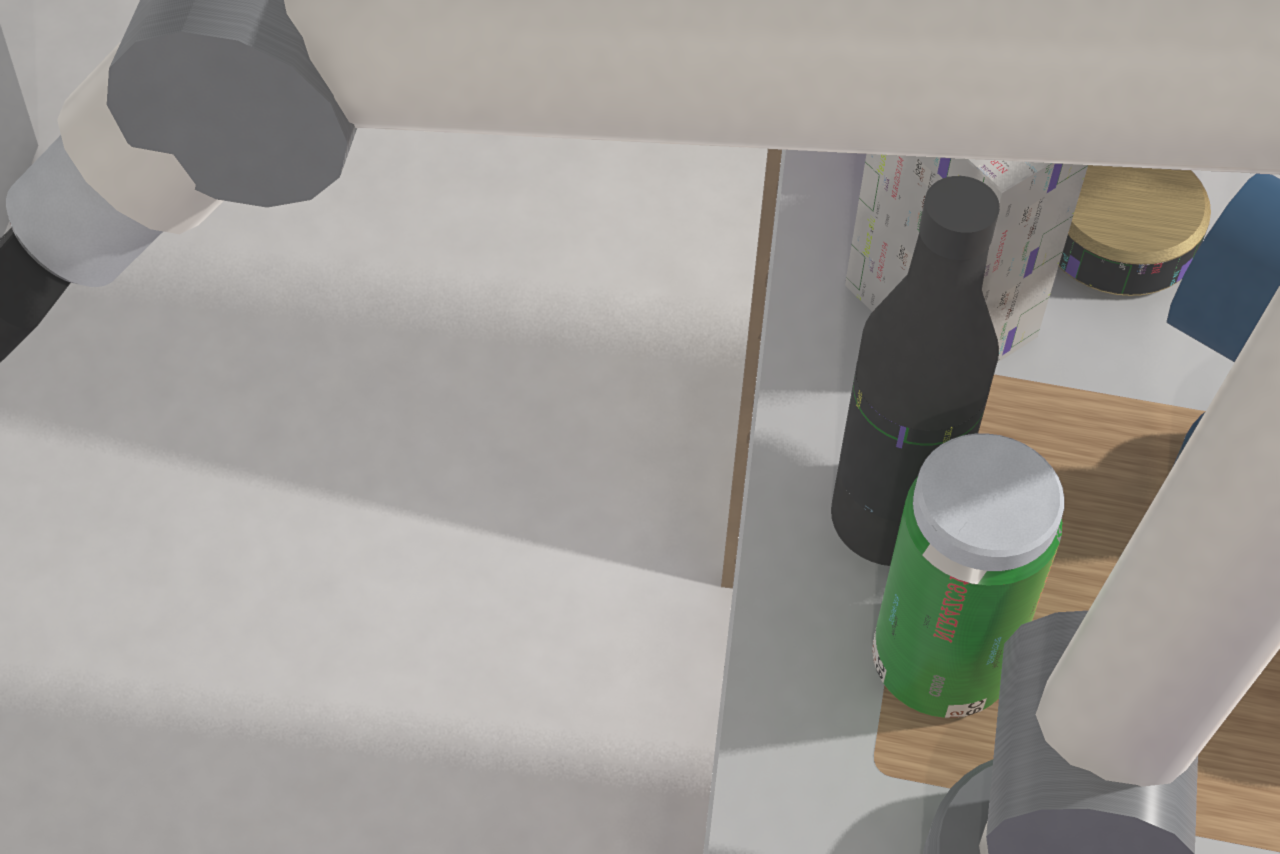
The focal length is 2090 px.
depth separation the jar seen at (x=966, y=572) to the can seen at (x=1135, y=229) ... 23cm
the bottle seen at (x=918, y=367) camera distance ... 89cm
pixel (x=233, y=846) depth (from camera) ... 186cm
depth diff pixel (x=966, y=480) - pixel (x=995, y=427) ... -19cm
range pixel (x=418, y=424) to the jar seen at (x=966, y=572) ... 132cm
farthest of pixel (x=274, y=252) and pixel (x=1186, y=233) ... Pixel (x=274, y=252)
